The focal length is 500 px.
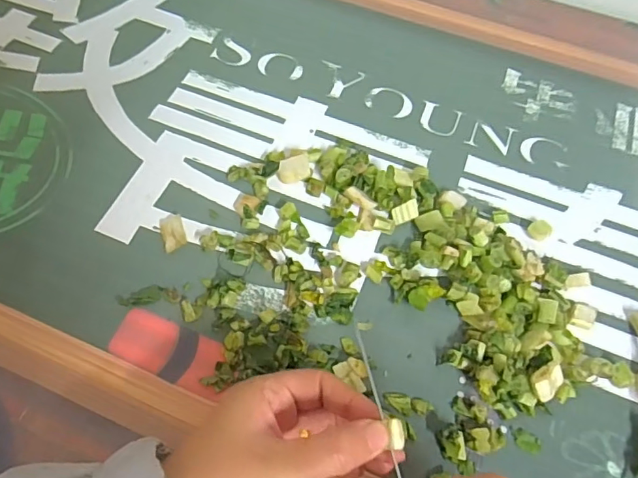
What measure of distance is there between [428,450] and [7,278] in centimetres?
30.0

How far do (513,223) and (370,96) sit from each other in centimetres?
16.3

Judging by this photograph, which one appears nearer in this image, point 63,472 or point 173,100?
point 63,472

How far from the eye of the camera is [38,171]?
0.375 meters

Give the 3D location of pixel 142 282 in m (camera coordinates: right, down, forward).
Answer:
(-0.124, 0.031, 0.338)

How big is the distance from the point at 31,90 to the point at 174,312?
0.819ft

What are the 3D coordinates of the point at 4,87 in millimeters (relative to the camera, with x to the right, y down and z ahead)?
(-273, -132, 413)

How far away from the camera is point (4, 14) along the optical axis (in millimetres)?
464

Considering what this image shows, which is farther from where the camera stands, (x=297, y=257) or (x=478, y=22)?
(x=478, y=22)

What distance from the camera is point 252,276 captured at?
352mm

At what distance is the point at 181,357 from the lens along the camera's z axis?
31.4 centimetres

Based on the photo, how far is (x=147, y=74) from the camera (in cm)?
44.5

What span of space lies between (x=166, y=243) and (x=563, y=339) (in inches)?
10.78

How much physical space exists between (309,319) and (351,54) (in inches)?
10.64

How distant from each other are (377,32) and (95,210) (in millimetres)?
319

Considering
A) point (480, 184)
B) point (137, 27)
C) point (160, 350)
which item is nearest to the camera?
point (160, 350)

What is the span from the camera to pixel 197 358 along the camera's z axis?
0.315m

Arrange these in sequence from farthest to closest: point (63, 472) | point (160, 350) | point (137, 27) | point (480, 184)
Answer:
point (137, 27)
point (480, 184)
point (160, 350)
point (63, 472)

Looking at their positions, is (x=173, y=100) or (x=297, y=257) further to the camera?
(x=173, y=100)

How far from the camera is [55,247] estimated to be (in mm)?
342

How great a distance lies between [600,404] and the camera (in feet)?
1.110

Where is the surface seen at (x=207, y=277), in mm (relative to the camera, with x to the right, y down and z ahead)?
(-80, 27, 347)

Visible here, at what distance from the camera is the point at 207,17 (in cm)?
49.0
